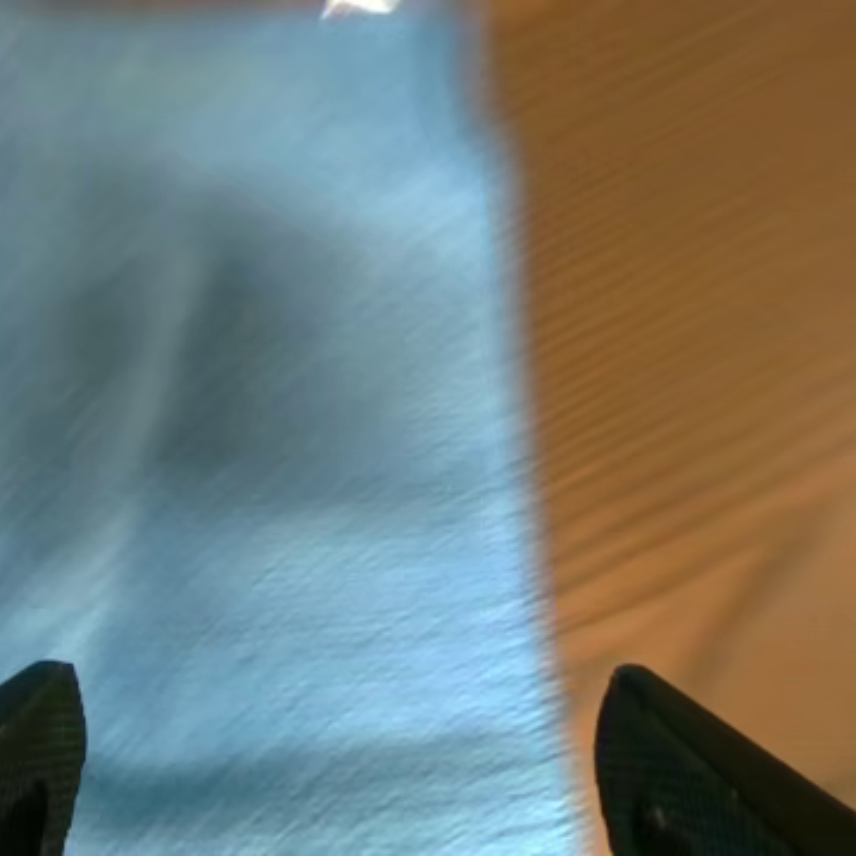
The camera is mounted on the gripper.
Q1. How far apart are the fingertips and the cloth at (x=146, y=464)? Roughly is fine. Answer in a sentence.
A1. The distance separating the cloth from the fingertips is 13 centimetres.

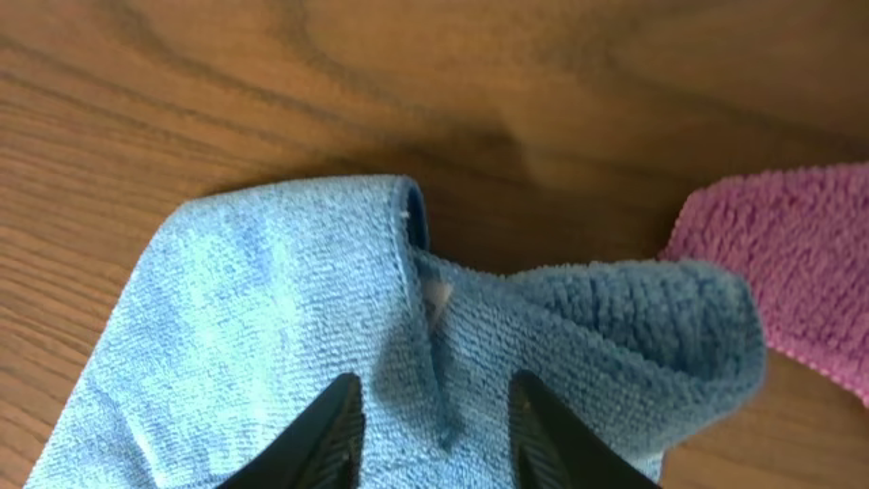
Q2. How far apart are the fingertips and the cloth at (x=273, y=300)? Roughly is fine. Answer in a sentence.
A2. The distance separating the cloth at (x=273, y=300) from the fingertips is 6 centimetres.

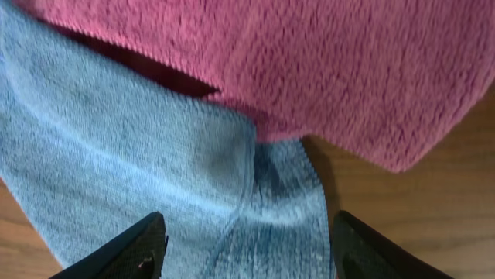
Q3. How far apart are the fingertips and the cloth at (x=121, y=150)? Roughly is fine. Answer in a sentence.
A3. The distance separating the cloth at (x=121, y=150) from the fingertips is 8 centimetres.

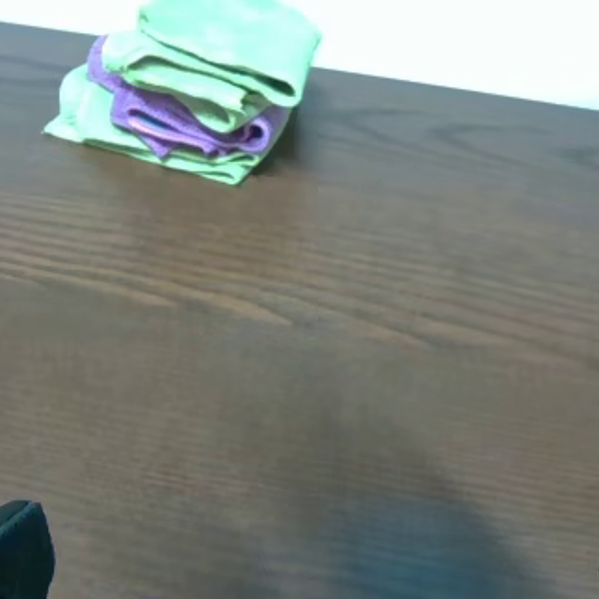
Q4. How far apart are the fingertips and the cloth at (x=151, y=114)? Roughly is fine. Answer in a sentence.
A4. The distance separating the cloth at (x=151, y=114) from the fingertips is 35 centimetres.

